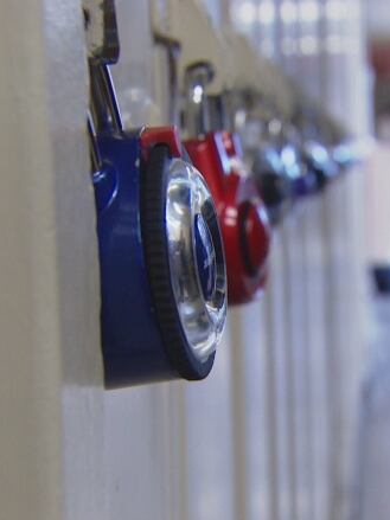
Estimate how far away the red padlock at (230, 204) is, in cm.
52.7
